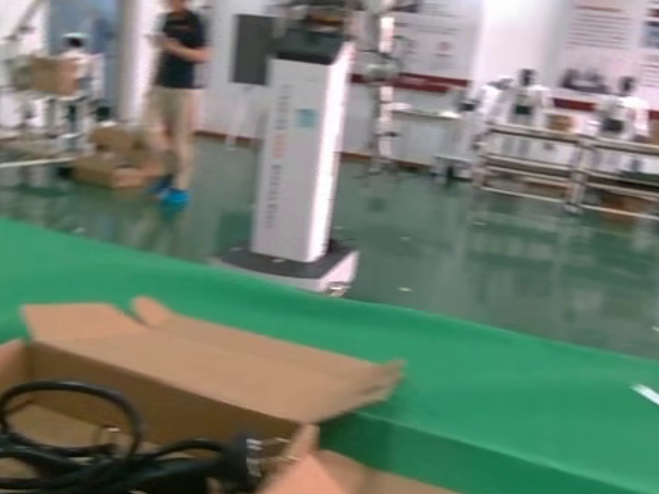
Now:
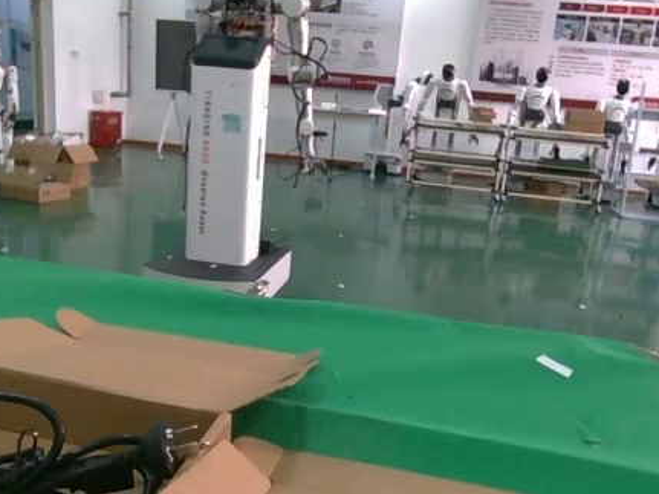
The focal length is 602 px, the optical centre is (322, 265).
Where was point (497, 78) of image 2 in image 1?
[578, 86]
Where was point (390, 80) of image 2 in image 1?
[465, 83]
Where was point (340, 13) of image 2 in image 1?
[418, 13]
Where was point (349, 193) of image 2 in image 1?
[416, 196]
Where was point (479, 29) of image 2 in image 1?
[562, 34]
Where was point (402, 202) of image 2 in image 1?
[470, 208]
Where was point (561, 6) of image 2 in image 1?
[653, 13]
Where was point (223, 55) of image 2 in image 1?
[302, 50]
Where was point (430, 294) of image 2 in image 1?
[495, 305]
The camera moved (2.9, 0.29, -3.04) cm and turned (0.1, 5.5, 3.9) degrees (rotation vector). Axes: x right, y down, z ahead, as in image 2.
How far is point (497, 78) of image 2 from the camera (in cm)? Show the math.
Match in image 1: (578, 86)
Lens distortion: small
With the camera's turn undone = (578, 86) rotated by (-0.1, -5.5, -3.9) degrees = (500, 79)
Parallax in x = 500 − 497 = 3 px, too small to triangulate
Estimated depth ≈ 626.7 cm
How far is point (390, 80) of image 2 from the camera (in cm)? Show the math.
Match in image 1: (465, 83)
Lens distortion: small
With the camera's turn undone = (465, 83) rotated by (-0.1, -5.5, -3.9) degrees = (393, 80)
Parallax in x = 393 − 390 = 3 px, too small to triangulate
Estimated depth ≈ 639.8 cm
